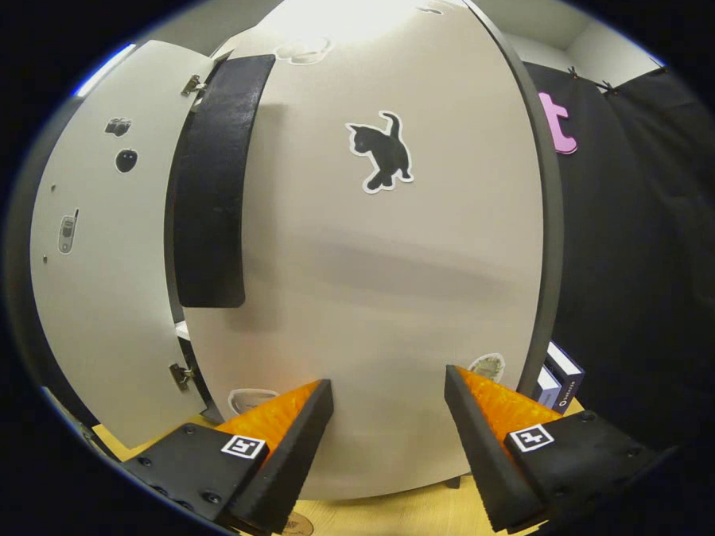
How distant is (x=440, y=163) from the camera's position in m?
0.13

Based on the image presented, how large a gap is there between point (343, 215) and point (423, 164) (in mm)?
57

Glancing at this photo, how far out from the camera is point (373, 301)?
0.463ft

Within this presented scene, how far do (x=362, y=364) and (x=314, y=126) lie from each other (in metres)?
0.17

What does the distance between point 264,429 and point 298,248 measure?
0.11 m

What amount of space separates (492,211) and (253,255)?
0.14m

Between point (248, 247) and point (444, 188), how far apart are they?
119 millimetres

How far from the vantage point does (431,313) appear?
142 millimetres

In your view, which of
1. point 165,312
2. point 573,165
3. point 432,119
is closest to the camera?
point 432,119

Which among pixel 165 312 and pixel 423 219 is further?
pixel 165 312

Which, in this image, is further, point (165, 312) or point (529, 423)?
point (165, 312)

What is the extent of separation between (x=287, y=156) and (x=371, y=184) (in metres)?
0.05

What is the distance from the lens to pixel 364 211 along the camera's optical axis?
13.5 centimetres

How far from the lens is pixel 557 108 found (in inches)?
20.54

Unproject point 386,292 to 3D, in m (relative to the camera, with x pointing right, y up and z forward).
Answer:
(0.016, -0.015, 0.140)

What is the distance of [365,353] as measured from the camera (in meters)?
0.14

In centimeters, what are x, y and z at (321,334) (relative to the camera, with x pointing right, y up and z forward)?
(-2.2, -4.4, 14.4)

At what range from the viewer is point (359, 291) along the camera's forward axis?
0.461ft

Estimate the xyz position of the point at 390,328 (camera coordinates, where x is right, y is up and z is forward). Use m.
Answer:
(0.019, -0.040, 0.143)

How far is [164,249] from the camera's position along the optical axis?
0.34 meters

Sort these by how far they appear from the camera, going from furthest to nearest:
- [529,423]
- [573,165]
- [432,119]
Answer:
[573,165] → [432,119] → [529,423]

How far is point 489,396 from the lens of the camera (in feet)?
0.33
